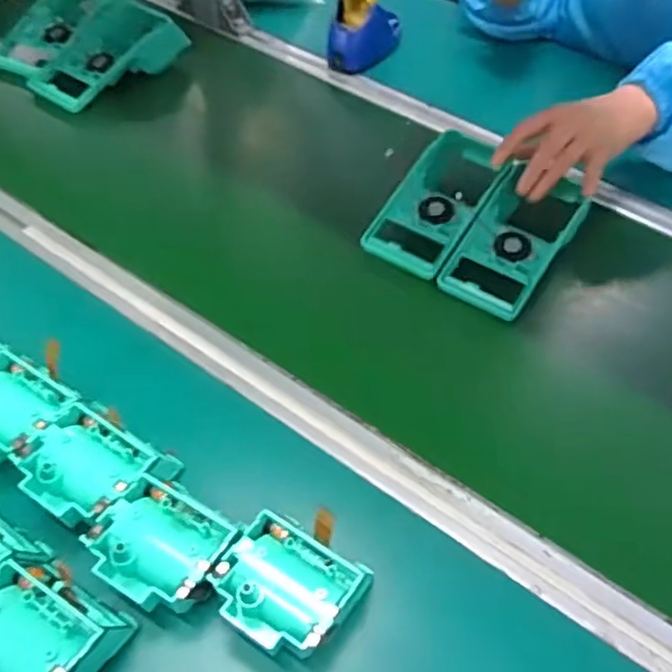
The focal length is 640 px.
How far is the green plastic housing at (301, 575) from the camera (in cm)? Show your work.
Endpoints: (229, 546), (340, 625)
True size ≈ 8.1 cm
Size in pixels = √((340 - 229)² + (625 - 546)²) = 136 px
Depth = focal length · true size / size in pixels = 640 · 8.1 / 136 = 38.1 cm
